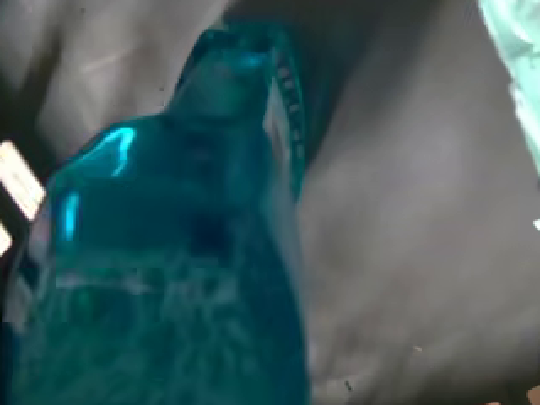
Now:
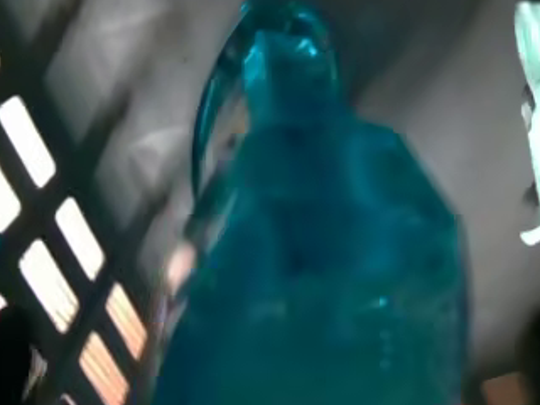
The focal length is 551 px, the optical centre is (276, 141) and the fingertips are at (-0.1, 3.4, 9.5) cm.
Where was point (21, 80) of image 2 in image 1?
[12, 126]
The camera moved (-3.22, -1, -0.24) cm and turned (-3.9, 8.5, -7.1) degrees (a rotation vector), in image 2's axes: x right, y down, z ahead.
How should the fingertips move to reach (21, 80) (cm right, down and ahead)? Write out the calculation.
Match in image 1: (12, 126)
Lens distortion: small
Without the rotation = (12, 126) rotated by (3.9, -8.5, 7.1) degrees = (-92, 44)
Parallax in x = -92 - 21 = -113 px
Pixels from centre = -92 - 276 = -368 px
Depth = (focal length * move right - pixels from centre * move ahead) / parallax = (551 * (-3.22) - (-368) * (-0.24)) / (-113) = (-1774.22 - 88.32) / (-113) = -1862.54 / (-113) = 16.5 cm
Right of the camera = (x - centre x) * depth / focal length = (21 - 276) * 16.5 / 551 = -7.6 cm
Down from the camera = (y - centre y) * depth / focal length = (80 - 141) * 16.5 / 551 = -1.8 cm
From the fingertips = (right, down, depth) - fingertips = (-7.6, -1.8, 16.5) - (-0.1, 3.4, 9.5) = (-7.5, -5.2, 7.0) cm
Would closing now pinch that exact spot? no
